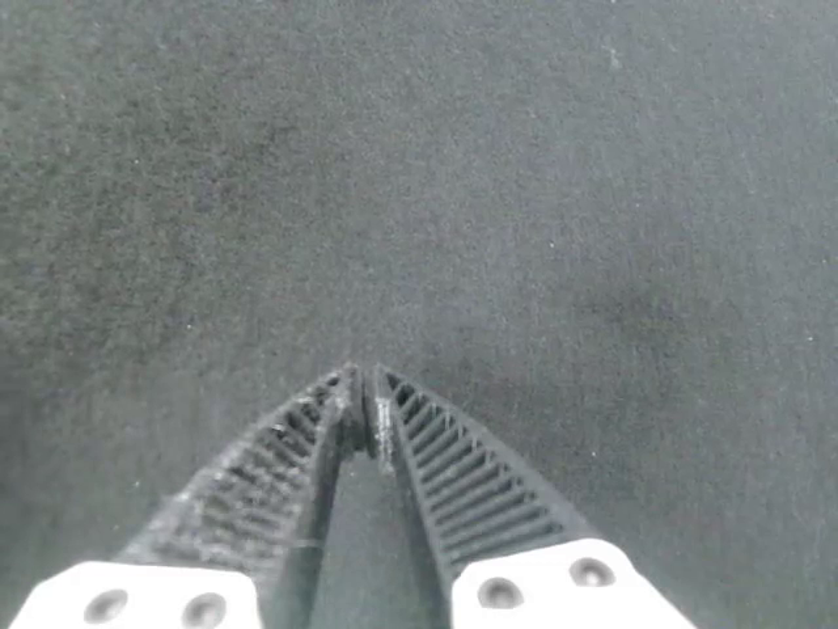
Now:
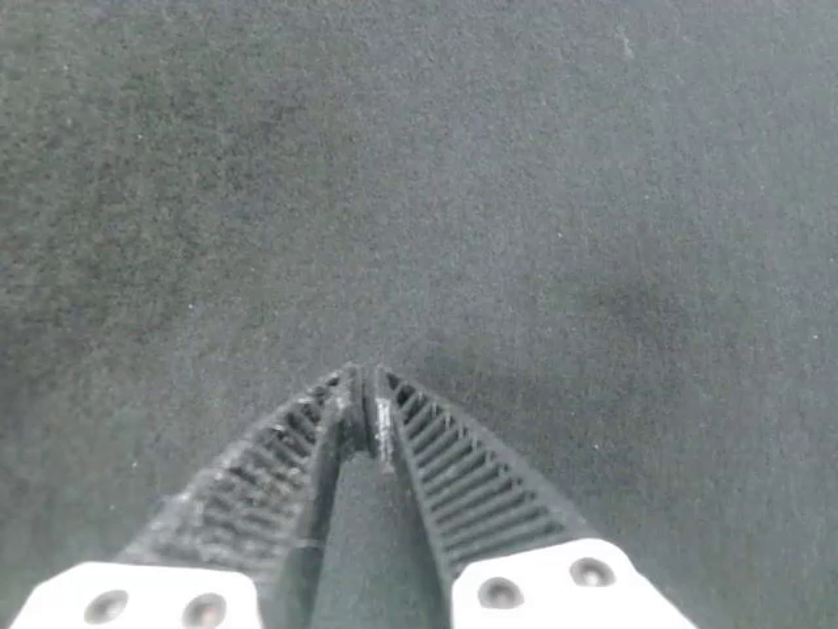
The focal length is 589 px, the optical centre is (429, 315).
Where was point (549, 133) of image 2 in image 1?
[538, 145]
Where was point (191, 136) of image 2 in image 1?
[186, 160]
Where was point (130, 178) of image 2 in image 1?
[127, 203]
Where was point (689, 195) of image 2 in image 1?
[679, 202]
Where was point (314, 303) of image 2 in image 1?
[311, 320]
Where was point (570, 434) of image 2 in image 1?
[567, 442]
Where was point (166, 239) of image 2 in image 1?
[164, 261]
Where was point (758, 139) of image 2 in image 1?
[747, 144]
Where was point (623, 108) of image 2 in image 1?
[612, 118]
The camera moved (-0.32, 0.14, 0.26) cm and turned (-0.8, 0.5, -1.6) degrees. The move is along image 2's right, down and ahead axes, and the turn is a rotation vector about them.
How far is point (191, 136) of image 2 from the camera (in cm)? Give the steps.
Same point in image 1: (186, 160)
Lens distortion: small
With the camera's turn undone = (186, 160) rotated by (0.8, -0.5, 1.6) degrees = (184, 144)
Parallax in y = 144 - 136 = 8 px, too small to triangulate
Estimated depth: about 18.0 cm
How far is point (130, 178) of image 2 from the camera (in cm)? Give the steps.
Same point in image 1: (127, 203)
Lens distortion: small
With the camera's turn undone = (127, 203) rotated by (0.8, -0.5, 1.6) degrees = (123, 185)
Parallax in x = 123 - 130 = -7 px, too small to triangulate
Estimated depth: about 17.2 cm
